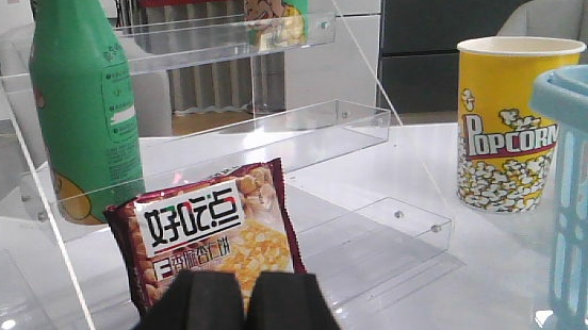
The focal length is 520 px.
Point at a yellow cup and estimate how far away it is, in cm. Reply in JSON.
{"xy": [506, 139], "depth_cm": 54.4}
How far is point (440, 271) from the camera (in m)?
0.483
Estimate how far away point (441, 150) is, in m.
0.793
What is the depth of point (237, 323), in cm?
9.7
